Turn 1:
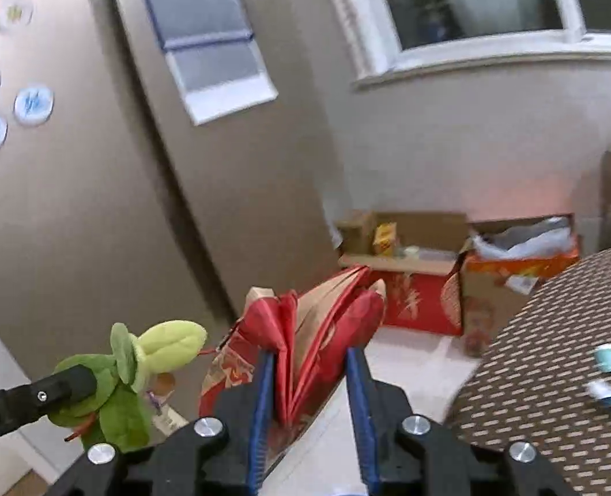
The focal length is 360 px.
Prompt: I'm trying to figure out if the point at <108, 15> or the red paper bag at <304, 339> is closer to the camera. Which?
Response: red paper bag at <304, 339>

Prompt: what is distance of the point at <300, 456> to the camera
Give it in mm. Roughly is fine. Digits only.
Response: 941

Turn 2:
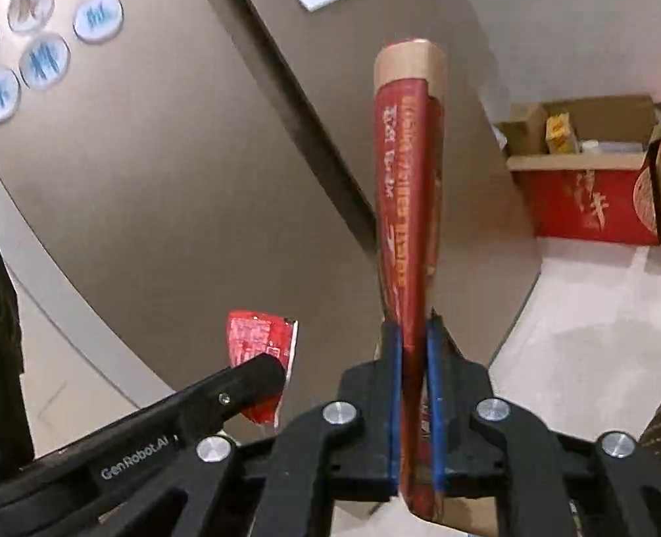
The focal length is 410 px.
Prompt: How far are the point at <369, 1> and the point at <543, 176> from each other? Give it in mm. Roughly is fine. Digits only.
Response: 718

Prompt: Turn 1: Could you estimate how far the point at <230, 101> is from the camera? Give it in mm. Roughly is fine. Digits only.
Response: 764

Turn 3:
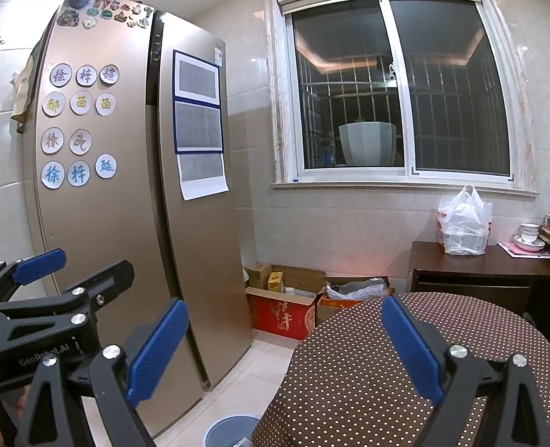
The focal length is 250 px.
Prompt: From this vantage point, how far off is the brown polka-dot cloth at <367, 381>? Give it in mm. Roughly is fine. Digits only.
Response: 318

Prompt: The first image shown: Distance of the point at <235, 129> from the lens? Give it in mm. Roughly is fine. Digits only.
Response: 787

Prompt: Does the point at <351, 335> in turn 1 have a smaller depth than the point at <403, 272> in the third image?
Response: Yes.

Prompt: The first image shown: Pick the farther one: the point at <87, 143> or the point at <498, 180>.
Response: point at <498, 180>

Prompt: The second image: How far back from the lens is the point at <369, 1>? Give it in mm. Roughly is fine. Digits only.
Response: 637

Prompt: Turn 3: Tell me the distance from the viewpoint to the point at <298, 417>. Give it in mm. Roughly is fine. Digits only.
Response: 268

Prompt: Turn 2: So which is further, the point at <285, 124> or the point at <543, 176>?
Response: point at <543, 176>

